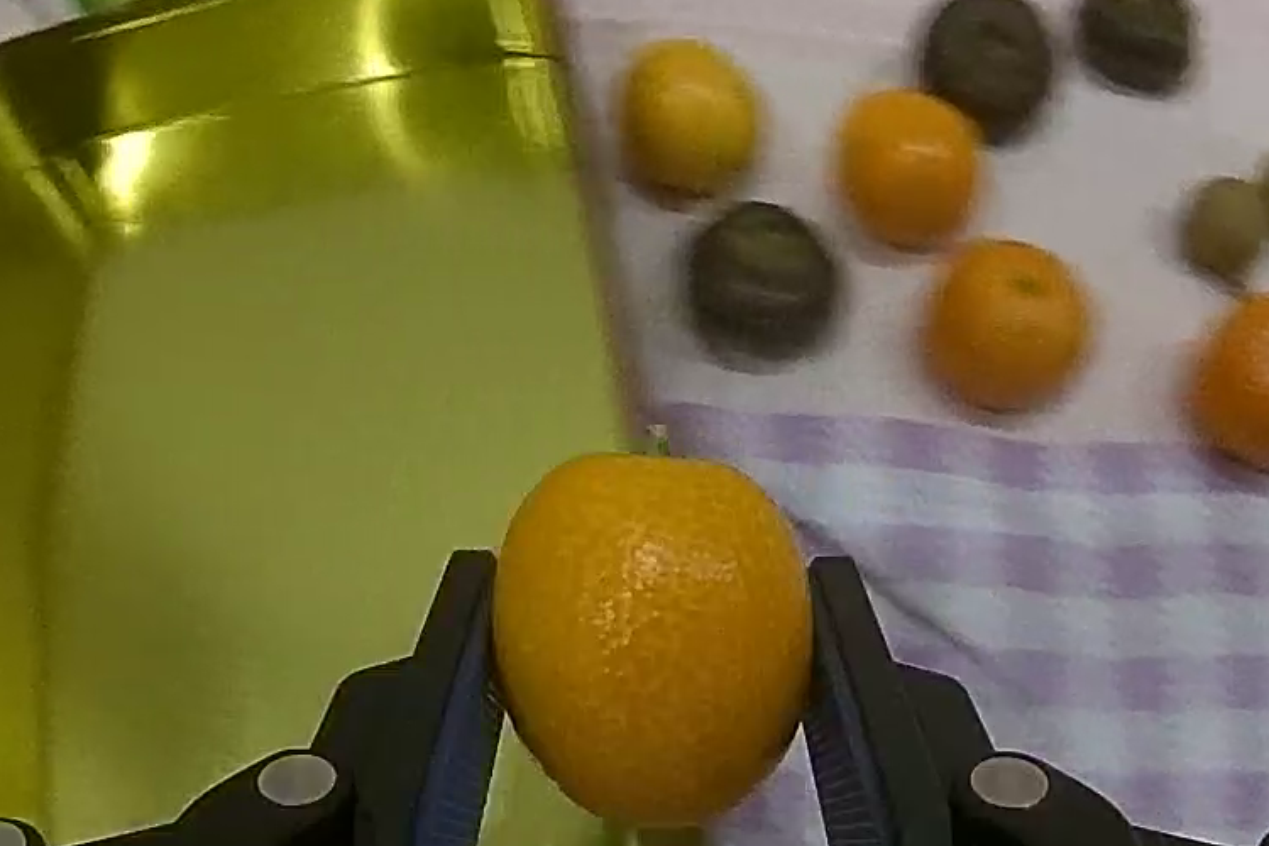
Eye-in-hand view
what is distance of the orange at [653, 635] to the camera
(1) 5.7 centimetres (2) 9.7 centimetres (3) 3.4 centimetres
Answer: 2
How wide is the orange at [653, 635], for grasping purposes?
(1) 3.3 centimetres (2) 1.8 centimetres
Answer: 1
